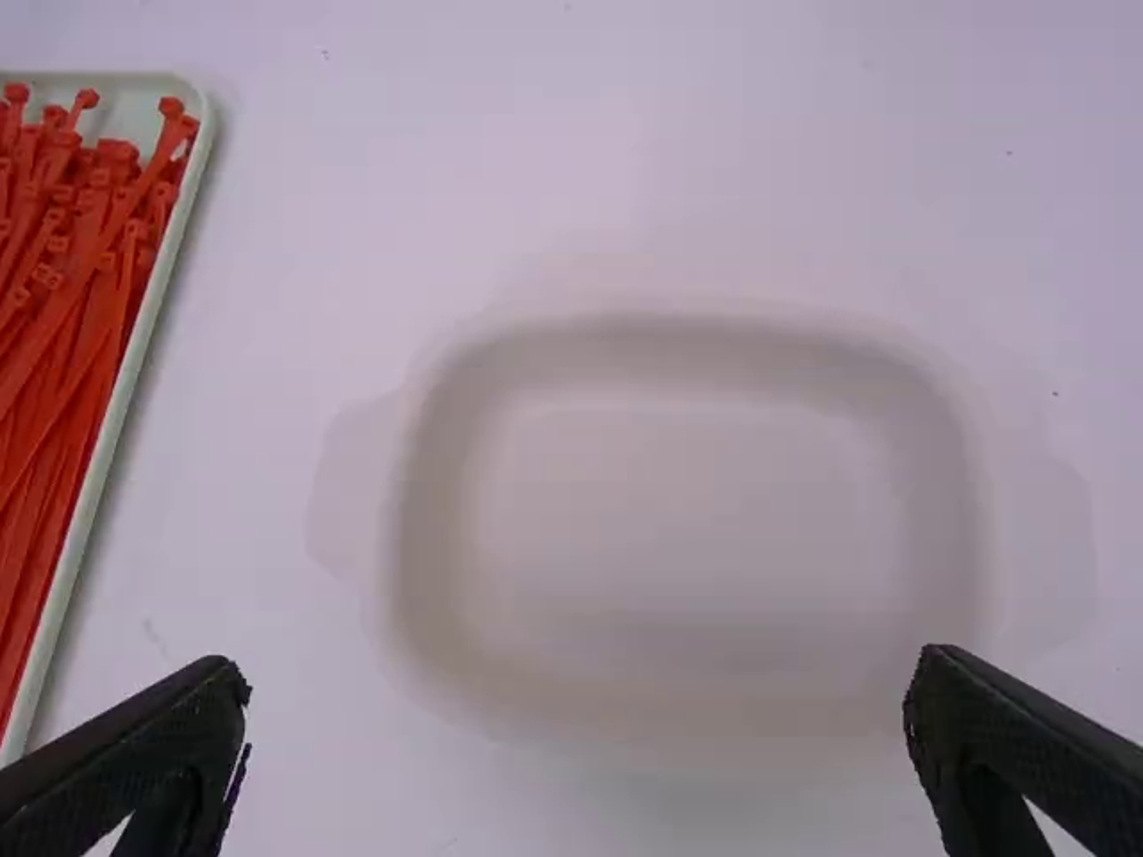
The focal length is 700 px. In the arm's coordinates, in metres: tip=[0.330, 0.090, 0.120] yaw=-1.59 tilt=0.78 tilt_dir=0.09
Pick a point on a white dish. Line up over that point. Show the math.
White dish: at (679, 341)
Going straight down, the gripper lands at: (627, 679)
Offset right in the image ≈ 0.022 m
Offset up in the image ≈ 0.114 m
Image right, in the arm's axes = (cos(yaw), sin(yaw)) = (cos(-1.59), sin(-1.59)) = (-0.019, -1.000)
Image up, in the arm's axes = (-sin(yaw), cos(yaw)) = (1.000, -0.019)
Move = offset right · image right + offset up · image up = 0.022 · (-0.019, -1.000) + 0.114 · (1.000, -0.019) = (0.114, -0.024) m
Goal = tip + move = (0.330, 0.090) + (0.114, -0.024) = (0.444, 0.066) m
Distance to move = √(0.114² + (-0.024)²) = 0.116 m
Lined up to begin with (within 0.02 m)? 0.116 ≥ 0.02, so no
